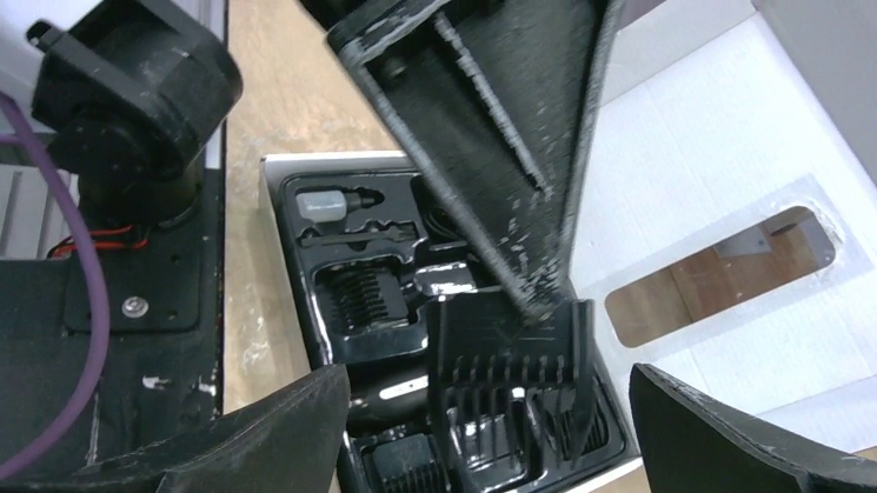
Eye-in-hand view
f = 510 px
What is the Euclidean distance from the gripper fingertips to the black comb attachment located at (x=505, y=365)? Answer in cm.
0.9 cm
